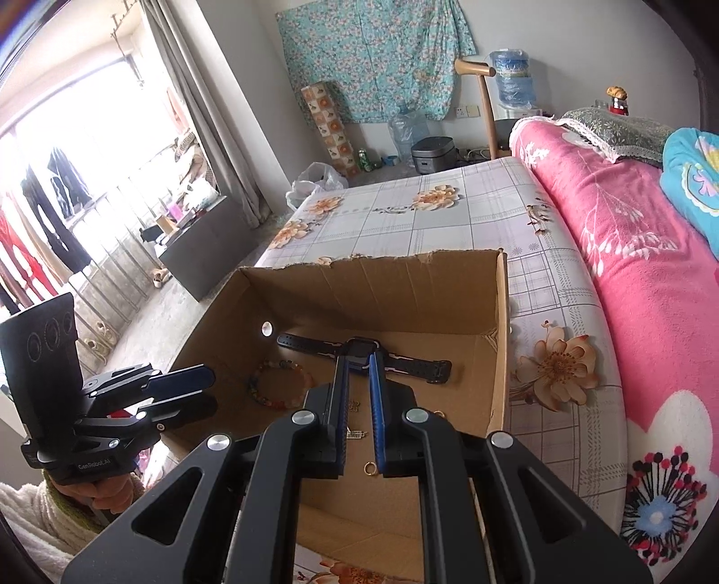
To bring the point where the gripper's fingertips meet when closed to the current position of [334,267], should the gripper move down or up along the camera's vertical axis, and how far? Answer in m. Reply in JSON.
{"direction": "up", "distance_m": 0.066}

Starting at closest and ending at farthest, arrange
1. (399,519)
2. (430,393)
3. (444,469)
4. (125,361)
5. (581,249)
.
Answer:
(444,469)
(399,519)
(430,393)
(581,249)
(125,361)

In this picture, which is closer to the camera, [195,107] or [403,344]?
[403,344]

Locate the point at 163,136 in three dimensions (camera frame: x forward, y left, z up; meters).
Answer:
(1.833, 1.859, 1.548)

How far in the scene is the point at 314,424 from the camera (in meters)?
0.08

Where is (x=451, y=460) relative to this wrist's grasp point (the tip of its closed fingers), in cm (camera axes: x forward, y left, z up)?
(-7.0, -2.3, -0.5)

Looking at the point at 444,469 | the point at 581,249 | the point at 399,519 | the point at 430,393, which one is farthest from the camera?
the point at 581,249

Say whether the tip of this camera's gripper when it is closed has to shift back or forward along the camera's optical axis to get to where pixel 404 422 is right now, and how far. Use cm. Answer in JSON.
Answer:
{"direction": "back", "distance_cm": 5.3}

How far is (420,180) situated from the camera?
59.7 cm

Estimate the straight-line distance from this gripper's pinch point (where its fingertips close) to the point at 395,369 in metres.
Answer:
0.16

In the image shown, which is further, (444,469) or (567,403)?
(567,403)

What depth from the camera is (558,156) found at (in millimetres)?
393

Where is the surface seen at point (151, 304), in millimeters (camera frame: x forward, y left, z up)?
(1860, 1729, -62)

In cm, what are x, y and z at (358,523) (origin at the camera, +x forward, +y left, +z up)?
(18.3, -0.2, -19.8)

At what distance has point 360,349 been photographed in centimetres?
30.0

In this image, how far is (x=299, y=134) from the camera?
178.6 cm

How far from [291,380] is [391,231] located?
0.984 ft

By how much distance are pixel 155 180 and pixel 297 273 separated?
2717 millimetres

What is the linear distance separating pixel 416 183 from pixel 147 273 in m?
2.52

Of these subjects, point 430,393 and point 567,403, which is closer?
point 567,403

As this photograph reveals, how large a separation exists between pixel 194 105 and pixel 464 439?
2.05 metres

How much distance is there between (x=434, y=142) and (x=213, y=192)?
4.788ft

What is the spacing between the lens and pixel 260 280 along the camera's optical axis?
32.4cm

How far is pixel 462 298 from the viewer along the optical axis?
0.24 meters

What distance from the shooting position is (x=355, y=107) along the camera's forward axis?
1.71m

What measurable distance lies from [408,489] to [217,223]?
1665 mm

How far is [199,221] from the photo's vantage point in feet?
4.51
